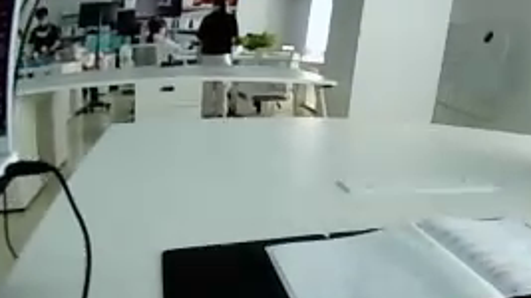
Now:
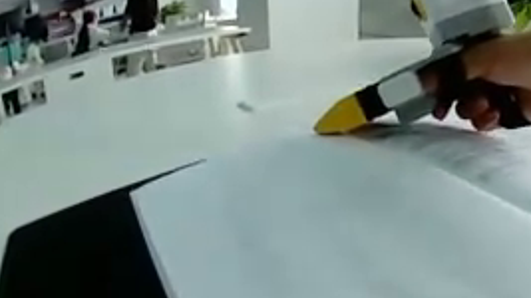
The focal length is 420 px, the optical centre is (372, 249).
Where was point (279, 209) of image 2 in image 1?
[379, 290]
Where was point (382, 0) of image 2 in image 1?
[463, 75]
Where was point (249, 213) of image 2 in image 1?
[359, 289]
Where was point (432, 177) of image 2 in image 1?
[480, 287]
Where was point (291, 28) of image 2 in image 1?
[372, 88]
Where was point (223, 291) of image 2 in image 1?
out of view
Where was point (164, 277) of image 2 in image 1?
out of view
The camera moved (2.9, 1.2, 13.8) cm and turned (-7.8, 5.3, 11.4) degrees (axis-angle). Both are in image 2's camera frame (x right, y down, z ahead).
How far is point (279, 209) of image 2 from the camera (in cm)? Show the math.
Same point in image 1: (379, 290)
Lens distortion: small
Without the rotation = (379, 290) rotated by (7.8, -5.3, -11.4) degrees = (343, 235)
Shift in x = 343 − 279 = 64 px
Pixels from centre = 343 − 372 = -29 px
Depth = (focal length × move right − pixels from centre × move ahead) ÷ shift = (420 × 2.9 − (-29) × 13.8) ÷ 64 = (1218 − (-400.2)) ÷ 64 = 1618.2 ÷ 64 = 25.3 cm
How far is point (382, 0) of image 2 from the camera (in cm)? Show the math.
Same point in image 1: (463, 75)
Lens distortion: too large to triangulate
Estimated depth ≈ 315.2 cm
